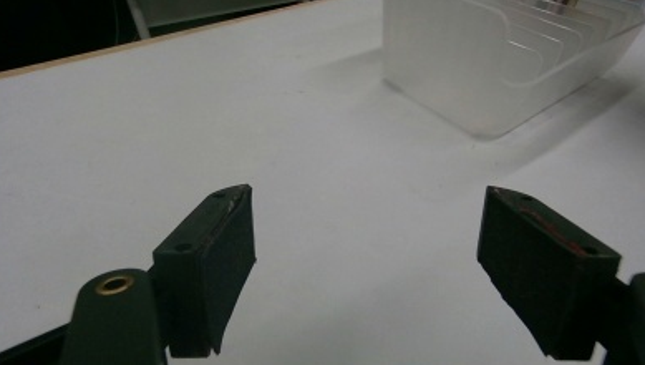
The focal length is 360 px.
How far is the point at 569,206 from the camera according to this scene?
0.29 metres

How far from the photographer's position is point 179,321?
2.81 inches

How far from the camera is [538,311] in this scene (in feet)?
0.26

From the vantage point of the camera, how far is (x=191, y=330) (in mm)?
72

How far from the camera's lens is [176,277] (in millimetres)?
69

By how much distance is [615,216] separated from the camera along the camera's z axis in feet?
0.93

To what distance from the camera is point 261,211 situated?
286mm

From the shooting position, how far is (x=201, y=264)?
6.8 centimetres

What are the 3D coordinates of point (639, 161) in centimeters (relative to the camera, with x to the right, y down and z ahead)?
(30.5, -2.0, 33.5)

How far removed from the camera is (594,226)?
276 millimetres
